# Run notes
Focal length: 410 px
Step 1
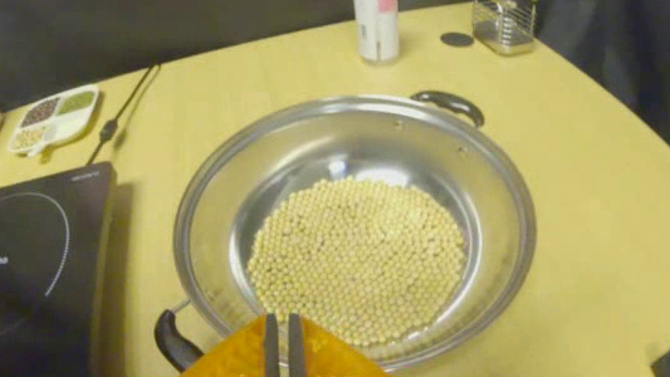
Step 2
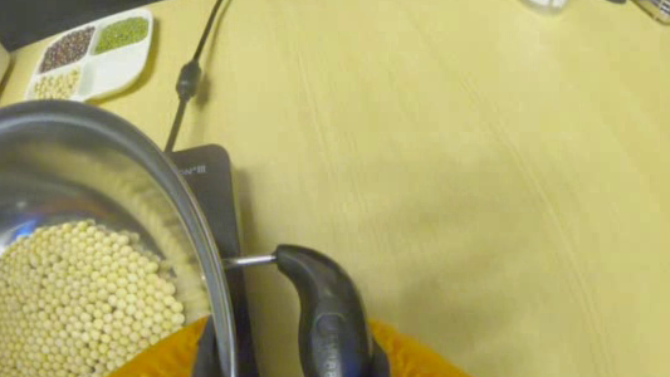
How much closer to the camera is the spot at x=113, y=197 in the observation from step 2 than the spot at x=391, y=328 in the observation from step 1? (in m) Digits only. 0.113
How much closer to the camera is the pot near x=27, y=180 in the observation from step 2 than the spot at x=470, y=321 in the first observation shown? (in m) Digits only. 0.079
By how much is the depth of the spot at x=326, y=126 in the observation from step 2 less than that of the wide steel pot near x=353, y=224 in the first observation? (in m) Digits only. 0.061
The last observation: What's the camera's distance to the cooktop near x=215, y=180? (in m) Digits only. 0.231
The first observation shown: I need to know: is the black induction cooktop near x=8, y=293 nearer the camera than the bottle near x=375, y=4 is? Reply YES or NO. YES
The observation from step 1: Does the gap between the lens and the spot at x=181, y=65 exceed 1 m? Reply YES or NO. NO
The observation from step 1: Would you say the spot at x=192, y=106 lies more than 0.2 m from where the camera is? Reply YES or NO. YES
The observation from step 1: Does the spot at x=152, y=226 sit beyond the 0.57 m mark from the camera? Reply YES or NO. NO
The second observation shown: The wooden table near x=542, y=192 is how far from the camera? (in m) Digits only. 0.279
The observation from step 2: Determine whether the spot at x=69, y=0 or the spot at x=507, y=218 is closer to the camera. spot at x=507, y=218
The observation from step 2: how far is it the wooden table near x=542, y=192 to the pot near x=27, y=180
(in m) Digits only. 0.353
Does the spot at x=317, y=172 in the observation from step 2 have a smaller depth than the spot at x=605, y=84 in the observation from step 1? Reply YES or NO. YES
